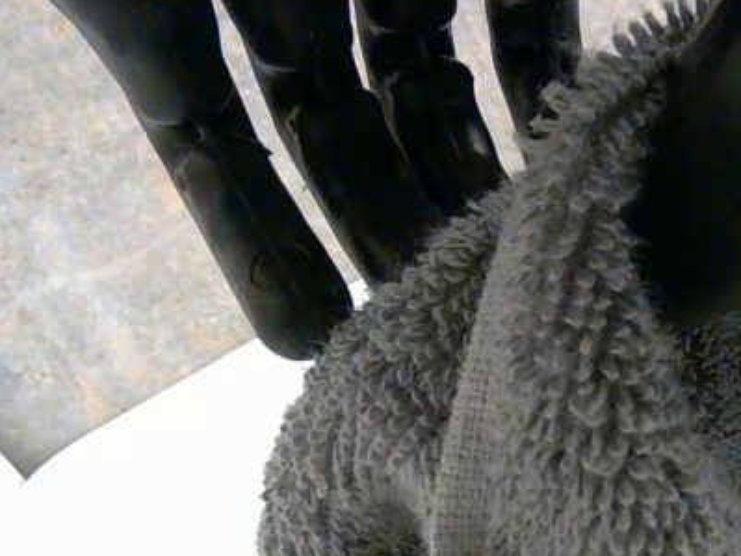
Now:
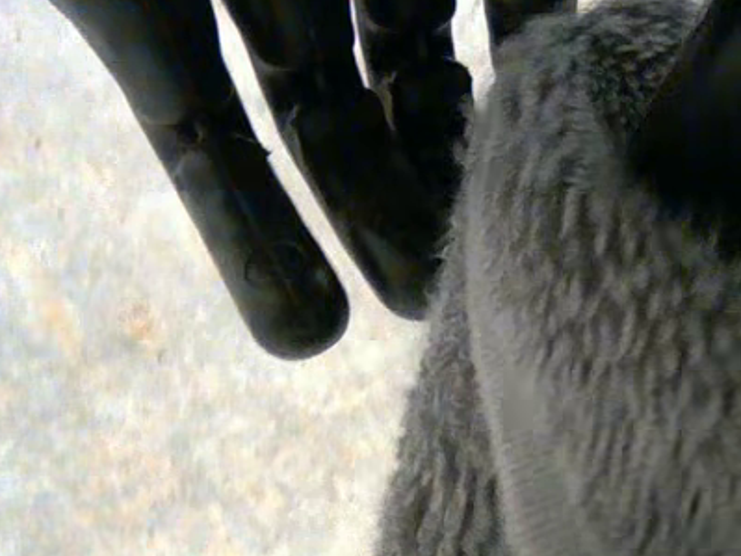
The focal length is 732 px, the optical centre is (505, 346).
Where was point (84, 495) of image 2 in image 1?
[19, 51]
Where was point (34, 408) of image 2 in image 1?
out of view
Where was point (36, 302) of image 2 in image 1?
out of view
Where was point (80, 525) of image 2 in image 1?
[21, 85]
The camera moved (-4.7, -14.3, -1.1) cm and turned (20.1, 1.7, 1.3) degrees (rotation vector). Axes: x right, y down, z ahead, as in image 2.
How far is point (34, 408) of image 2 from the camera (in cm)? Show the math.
Match in image 1: out of view, so can't triangulate
Depth ≈ 60.4 cm
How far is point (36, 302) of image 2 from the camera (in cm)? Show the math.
Match in image 1: out of view, so can't triangulate
Depth ≈ 60.6 cm
